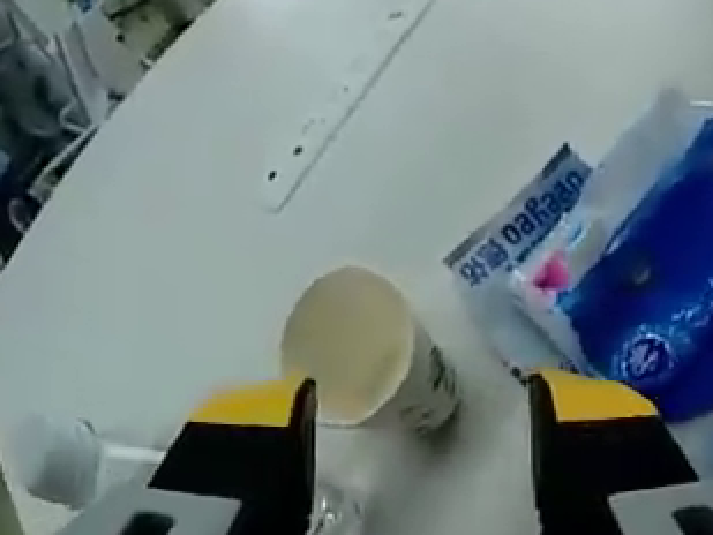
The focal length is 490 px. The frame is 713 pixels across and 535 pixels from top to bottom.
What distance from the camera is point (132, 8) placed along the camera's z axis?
171.29 inches

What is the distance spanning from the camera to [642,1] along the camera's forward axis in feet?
1.031

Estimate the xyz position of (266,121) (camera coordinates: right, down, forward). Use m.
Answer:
(-0.097, -0.151, 0.493)

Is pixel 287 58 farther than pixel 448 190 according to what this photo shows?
Yes

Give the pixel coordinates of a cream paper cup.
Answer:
(365,349)

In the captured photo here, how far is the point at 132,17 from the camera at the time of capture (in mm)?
4344

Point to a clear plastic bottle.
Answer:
(72, 460)

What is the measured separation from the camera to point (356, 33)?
0.501m

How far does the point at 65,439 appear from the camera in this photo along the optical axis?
0.131 meters

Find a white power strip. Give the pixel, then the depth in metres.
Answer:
(344, 98), 0.444 metres

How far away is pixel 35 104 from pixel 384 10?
223.3 centimetres

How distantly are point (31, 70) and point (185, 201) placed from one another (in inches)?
85.30

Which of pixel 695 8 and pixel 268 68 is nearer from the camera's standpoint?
pixel 695 8

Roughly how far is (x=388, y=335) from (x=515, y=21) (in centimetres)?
31.6

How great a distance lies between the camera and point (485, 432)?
23.7cm

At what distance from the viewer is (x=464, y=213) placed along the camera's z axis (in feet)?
1.017

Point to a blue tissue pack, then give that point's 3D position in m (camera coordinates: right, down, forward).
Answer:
(672, 275), at (0.145, 0.010, 0.194)

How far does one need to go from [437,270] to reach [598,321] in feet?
0.398

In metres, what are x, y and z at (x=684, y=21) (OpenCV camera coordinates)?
(0.257, -0.183, 0.283)

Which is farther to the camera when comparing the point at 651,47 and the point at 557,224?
the point at 651,47

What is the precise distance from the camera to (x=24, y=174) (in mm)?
2006
